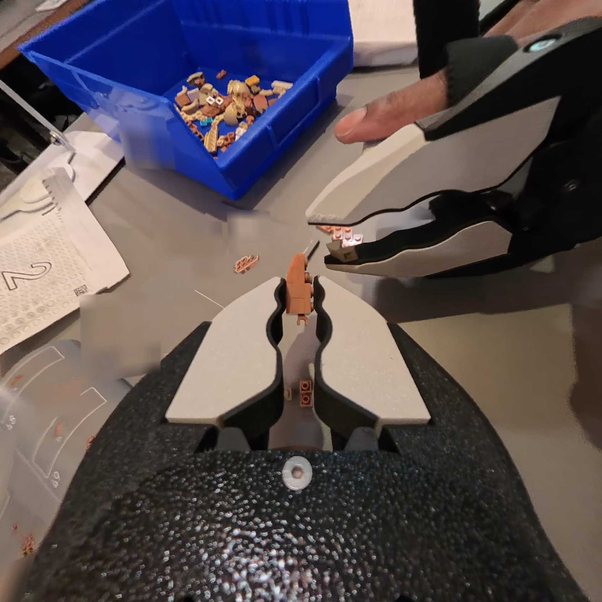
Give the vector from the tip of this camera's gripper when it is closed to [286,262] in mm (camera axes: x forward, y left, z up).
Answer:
(76, 12, 22)

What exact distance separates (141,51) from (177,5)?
3.20 inches

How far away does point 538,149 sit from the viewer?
0.305 ft

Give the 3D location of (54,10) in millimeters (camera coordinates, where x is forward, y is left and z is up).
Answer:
(1043, 1020, 1200)

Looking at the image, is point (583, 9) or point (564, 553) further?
point (564, 553)

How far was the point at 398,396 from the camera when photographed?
68 millimetres

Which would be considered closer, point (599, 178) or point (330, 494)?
point (330, 494)

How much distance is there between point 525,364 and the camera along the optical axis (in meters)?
0.155

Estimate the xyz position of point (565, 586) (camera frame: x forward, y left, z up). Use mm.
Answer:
(40, -42, -45)

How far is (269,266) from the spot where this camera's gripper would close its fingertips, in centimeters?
8.5

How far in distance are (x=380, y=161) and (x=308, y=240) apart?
12.7 cm

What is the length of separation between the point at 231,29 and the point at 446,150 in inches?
15.66

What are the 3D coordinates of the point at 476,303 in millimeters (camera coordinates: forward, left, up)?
(176, -122, -2)

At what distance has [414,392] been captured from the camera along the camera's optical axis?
0.069 meters

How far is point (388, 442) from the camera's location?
60mm

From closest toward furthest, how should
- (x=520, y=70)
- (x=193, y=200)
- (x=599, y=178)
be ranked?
(x=520, y=70) → (x=599, y=178) → (x=193, y=200)

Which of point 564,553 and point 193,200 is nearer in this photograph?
point 564,553

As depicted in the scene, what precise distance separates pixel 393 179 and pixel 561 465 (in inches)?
6.77

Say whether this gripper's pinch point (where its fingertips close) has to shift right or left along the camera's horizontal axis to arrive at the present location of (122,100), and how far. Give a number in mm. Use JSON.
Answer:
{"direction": "left", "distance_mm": 148}

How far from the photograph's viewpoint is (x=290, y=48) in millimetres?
295

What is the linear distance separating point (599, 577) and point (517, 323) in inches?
4.82

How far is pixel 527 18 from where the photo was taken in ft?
0.343

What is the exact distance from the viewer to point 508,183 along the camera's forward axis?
0.118m

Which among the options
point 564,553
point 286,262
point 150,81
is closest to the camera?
point 564,553

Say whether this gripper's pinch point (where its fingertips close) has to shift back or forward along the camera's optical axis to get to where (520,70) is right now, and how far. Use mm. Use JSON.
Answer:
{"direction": "back", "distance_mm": 67}

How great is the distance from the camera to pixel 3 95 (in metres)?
1.265

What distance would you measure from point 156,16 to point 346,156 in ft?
1.133
